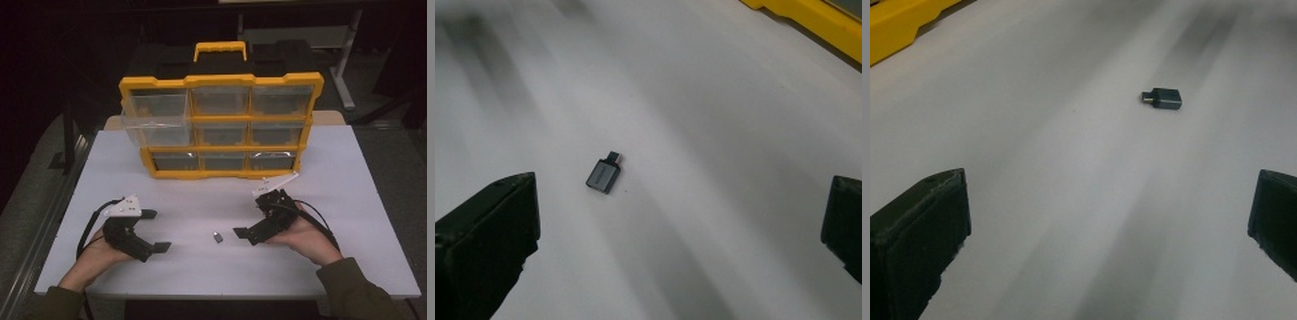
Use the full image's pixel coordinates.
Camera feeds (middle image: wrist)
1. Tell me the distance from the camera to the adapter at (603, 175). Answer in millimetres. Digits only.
176
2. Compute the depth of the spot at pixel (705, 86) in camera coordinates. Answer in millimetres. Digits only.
206
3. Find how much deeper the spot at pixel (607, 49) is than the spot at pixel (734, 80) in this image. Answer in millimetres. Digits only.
33
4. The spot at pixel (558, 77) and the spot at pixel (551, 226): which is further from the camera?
spot at pixel (558, 77)
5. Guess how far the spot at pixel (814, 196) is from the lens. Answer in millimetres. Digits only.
160
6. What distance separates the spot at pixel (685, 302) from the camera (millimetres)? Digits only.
145
